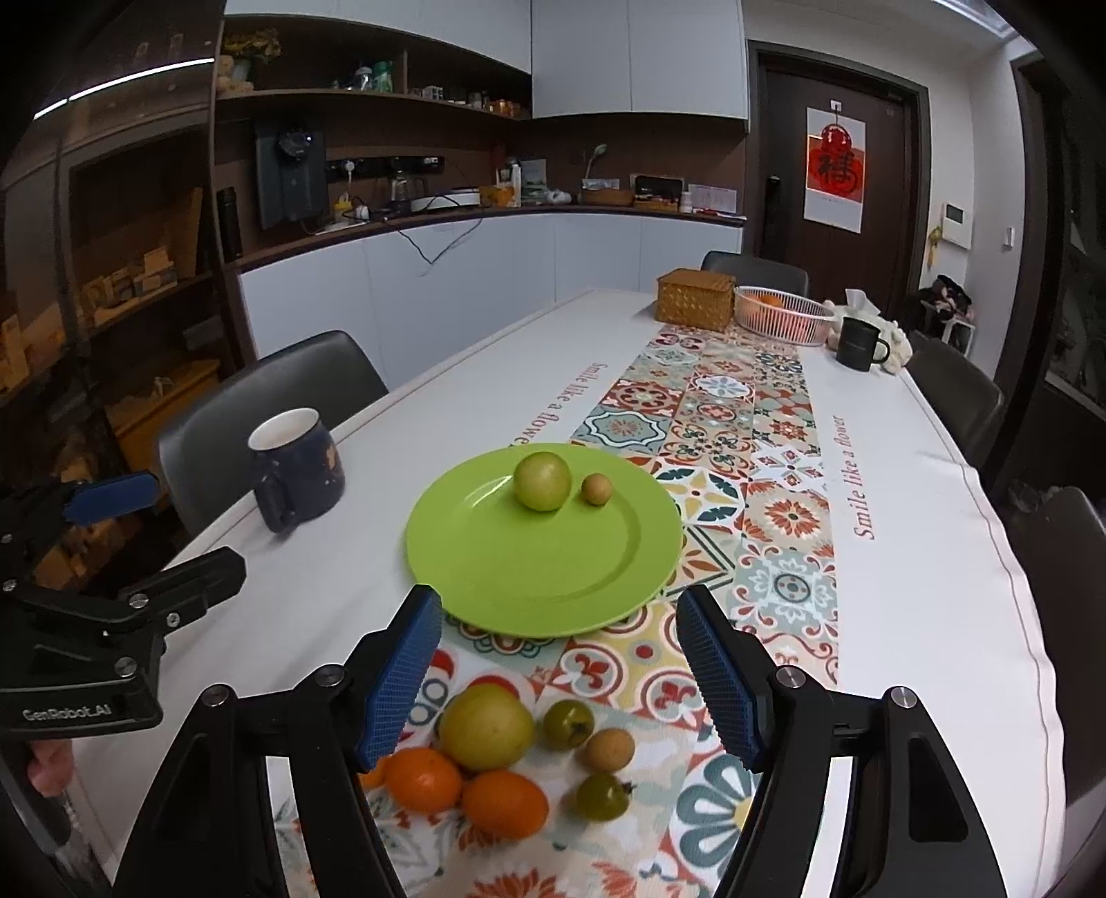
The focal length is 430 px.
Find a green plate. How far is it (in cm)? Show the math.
Position in the image: (509, 568)
Edges: (406, 540), (681, 540)
Size in pixels = 681 - 406 = 275 px
True size ≈ 21.4 cm
Depth = focal length * true size / size in pixels = 430 * 21.4 / 275 = 33.5 cm
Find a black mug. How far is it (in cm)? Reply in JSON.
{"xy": [297, 465], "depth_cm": 33.1}
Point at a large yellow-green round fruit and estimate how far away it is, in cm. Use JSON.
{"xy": [485, 731], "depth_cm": 17.8}
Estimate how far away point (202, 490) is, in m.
0.373
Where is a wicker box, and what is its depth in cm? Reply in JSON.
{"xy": [692, 298], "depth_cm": 81.4}
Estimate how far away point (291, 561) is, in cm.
32.0
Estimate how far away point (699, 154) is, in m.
1.565
